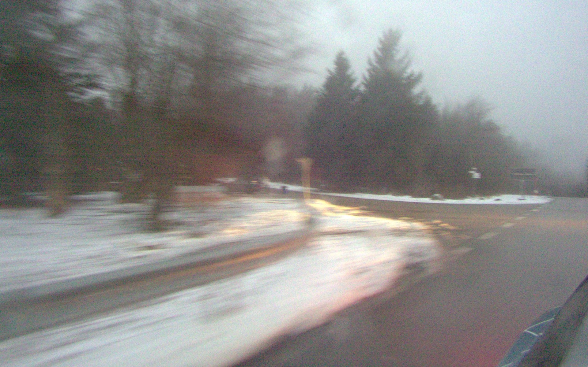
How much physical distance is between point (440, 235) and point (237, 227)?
17.9ft

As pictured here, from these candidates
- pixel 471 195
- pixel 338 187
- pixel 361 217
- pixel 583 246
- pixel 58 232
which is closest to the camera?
pixel 583 246

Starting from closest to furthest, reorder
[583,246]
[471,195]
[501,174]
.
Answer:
[583,246] < [471,195] < [501,174]

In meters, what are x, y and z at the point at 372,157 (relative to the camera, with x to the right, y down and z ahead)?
(11.61, -3.05, 42.78)

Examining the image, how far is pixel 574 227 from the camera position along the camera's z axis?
9.68 m

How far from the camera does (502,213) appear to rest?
1394cm

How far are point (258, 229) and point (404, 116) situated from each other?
32561mm

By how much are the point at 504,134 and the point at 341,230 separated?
3935 cm

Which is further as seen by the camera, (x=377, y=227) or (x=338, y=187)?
(x=338, y=187)

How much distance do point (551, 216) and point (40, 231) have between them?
1809cm

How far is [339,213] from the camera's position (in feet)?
40.2

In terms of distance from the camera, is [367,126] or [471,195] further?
[367,126]

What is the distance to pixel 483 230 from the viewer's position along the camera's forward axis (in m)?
9.15

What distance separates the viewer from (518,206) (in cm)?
1850

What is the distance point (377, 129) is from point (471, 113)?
11811 mm

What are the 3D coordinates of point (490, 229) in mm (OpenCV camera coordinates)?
(6140, 1471, 9329)

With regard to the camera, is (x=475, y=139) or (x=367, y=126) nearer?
(x=367, y=126)

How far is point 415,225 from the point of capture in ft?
32.3

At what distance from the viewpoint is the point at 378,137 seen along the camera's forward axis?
39471 mm

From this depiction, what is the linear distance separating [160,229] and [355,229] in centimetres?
541

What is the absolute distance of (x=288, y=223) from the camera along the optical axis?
31.9 ft

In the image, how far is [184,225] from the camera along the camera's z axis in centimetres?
844

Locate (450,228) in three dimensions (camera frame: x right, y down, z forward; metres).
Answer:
(4.89, 1.42, 9.29)
